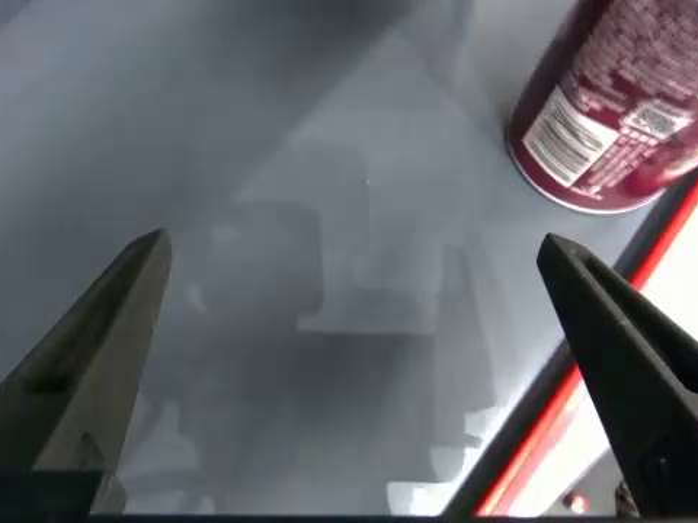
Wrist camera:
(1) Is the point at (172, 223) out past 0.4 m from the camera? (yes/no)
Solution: No.
